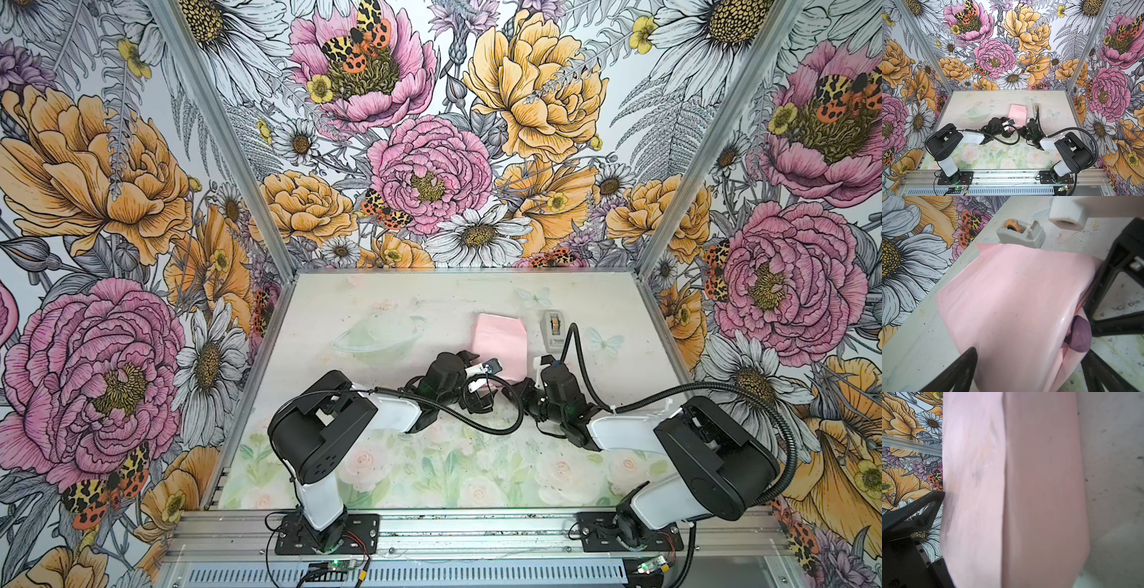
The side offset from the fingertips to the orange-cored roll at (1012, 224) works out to 3.6 cm to the left.
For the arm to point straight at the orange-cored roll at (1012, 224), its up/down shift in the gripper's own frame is 10.0 cm up.
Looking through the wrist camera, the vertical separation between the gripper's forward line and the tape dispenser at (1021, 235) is 8.0 cm up.
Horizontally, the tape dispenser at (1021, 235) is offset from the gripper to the left.
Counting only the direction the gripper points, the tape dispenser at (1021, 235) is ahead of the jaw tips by 22.6 cm.
